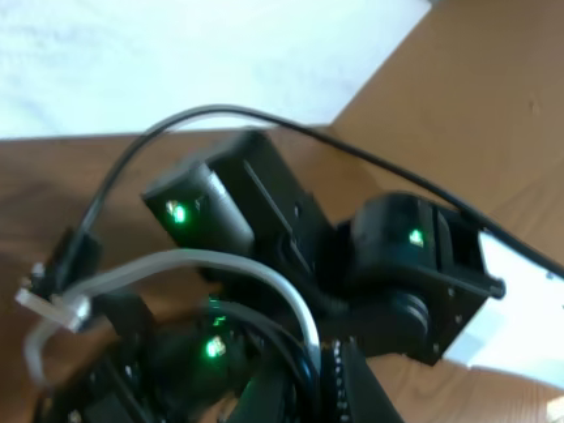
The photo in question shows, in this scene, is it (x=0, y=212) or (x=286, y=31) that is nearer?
(x=0, y=212)

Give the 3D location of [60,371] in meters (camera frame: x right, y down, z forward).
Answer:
(-0.189, 0.138, 0.377)

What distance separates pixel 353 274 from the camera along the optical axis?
0.197 metres

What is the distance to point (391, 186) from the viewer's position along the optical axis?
101.6 centimetres

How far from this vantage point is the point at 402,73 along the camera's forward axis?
0.944 m

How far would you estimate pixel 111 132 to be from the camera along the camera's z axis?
59.3cm

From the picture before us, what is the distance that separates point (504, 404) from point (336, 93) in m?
0.722

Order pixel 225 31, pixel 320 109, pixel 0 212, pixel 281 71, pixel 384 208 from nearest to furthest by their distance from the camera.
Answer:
pixel 384 208 < pixel 0 212 < pixel 225 31 < pixel 281 71 < pixel 320 109

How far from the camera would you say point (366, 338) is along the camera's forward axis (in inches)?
7.67

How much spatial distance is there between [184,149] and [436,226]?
517 millimetres

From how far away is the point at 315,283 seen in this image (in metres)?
0.207

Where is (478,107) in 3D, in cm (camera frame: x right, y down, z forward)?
(41.2, -21.8, 85.8)

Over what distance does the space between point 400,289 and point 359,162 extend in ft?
2.942

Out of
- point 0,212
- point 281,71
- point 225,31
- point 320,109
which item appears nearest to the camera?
point 0,212

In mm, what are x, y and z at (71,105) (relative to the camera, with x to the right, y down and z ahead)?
(-241, -123, 509)

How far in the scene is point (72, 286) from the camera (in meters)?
0.244

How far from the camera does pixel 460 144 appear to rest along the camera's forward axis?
897 millimetres

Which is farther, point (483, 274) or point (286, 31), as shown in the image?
point (286, 31)

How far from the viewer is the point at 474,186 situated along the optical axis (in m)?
0.897

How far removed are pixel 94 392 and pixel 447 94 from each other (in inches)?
34.73

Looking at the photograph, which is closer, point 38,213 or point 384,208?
point 384,208

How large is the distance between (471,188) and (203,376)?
32.65 inches

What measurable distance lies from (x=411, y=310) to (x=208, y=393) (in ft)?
0.389
